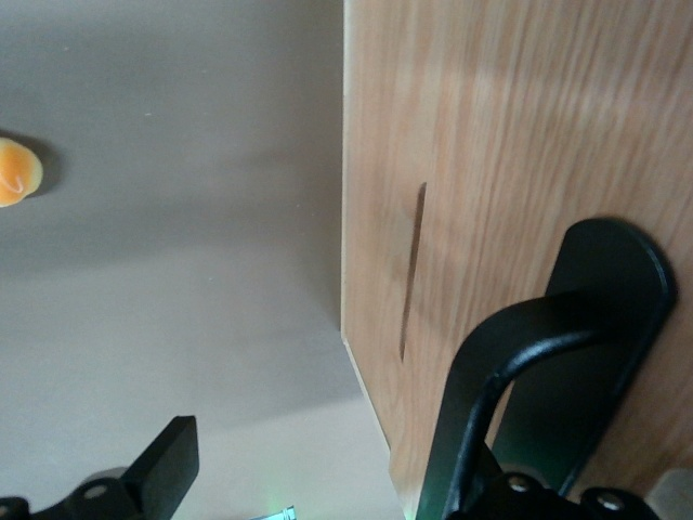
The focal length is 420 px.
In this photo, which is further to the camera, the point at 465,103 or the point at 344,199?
the point at 344,199

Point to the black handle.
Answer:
[509,367]

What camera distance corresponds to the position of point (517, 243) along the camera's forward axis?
0.142 m

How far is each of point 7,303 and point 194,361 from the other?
15.4 cm

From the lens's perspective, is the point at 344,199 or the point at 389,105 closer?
the point at 389,105

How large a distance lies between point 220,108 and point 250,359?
9.54 inches

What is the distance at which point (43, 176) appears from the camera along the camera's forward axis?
284 millimetres

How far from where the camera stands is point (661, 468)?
10.1 cm

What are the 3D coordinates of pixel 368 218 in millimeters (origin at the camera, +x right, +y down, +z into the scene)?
(13, -34, 298)

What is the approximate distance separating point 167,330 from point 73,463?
0.651 ft

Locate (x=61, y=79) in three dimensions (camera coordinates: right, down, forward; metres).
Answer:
(-0.179, -0.116, 0.259)

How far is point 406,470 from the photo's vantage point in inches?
11.37

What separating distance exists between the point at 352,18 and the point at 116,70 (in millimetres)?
154

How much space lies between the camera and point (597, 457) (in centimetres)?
11.9

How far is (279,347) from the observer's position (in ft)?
1.395

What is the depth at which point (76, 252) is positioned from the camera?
0.318 m

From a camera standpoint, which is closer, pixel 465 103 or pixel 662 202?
pixel 662 202

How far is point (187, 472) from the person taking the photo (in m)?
0.137
